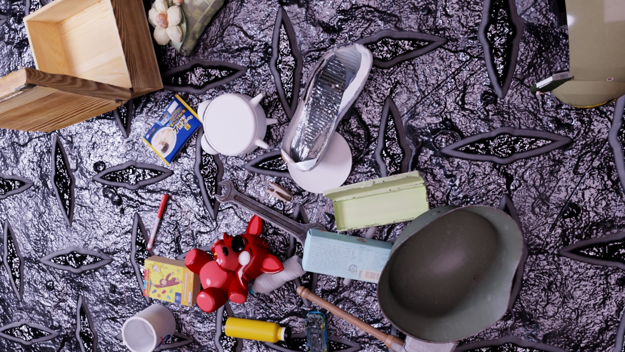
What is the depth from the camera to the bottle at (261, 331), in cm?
119.4
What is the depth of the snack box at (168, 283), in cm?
124.9
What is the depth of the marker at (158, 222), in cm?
125.3
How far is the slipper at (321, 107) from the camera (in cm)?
104.9
